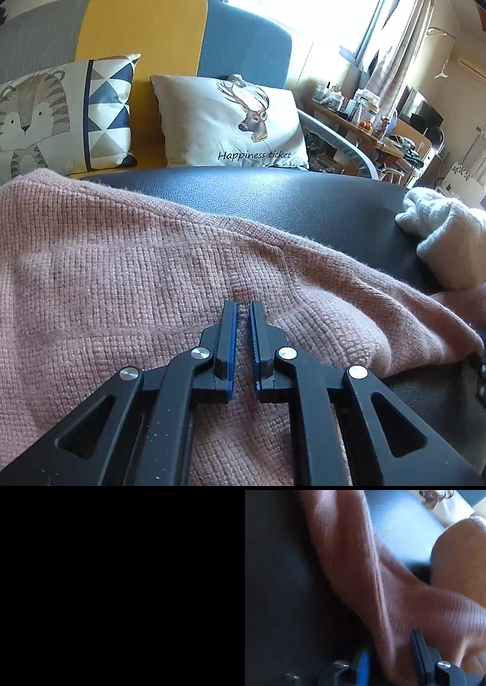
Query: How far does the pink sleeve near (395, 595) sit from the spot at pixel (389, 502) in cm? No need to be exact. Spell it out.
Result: seventeen centimetres
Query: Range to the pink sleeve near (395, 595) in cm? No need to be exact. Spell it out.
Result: thirteen centimetres
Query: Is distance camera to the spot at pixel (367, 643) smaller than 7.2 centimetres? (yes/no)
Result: no
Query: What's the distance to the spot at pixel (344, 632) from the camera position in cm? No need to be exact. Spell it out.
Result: eleven centimetres
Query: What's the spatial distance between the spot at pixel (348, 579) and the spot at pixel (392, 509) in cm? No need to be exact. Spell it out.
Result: sixteen centimetres
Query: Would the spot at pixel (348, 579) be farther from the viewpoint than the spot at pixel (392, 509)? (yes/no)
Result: no
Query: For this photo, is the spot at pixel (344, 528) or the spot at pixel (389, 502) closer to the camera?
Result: the spot at pixel (344, 528)
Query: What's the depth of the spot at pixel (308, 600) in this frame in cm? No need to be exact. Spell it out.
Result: eleven centimetres
